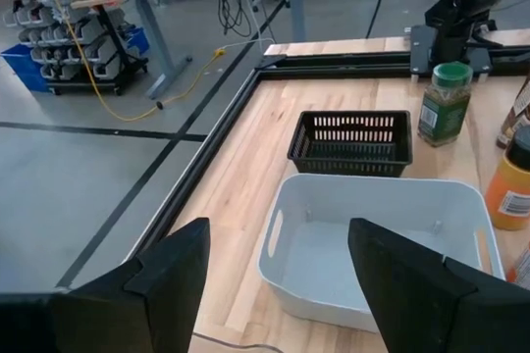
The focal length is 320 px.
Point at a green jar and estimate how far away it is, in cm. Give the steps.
Pixel: (448, 92)
Opposite edges: (433, 145), (456, 62)
Span in pixels = √((456 − 433)² + (145 − 62)²) = 86 px
True span ≈ 11.4 cm
Depth = focal length × true span ÷ span in pixels = 320 × 11.4 ÷ 86 = 42.4 cm
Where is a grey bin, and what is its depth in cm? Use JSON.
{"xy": [432, 210], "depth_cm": 34.1}
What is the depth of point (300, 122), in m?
0.48
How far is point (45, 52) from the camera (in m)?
2.72
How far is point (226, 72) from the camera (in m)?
2.71
